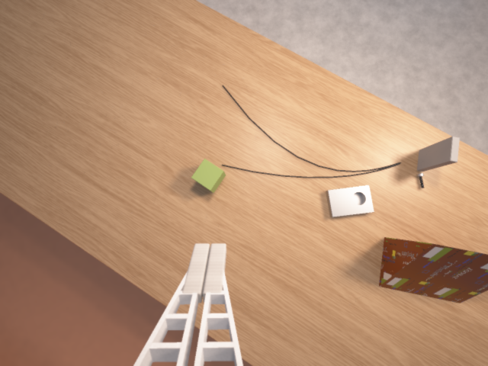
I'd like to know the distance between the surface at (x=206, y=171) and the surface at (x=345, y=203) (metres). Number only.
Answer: 0.279
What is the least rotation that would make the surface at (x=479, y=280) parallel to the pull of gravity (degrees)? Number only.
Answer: 37
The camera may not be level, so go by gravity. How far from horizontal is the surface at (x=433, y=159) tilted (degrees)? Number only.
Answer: 90
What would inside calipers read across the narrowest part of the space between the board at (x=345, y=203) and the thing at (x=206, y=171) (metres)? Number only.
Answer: 0.208
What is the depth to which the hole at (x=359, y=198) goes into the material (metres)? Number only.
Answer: 0.012
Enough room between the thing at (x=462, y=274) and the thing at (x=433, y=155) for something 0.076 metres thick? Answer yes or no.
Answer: yes
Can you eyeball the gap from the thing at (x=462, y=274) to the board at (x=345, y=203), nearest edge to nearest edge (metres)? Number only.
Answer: 0.054
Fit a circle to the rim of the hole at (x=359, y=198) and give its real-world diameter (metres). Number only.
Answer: 0.027
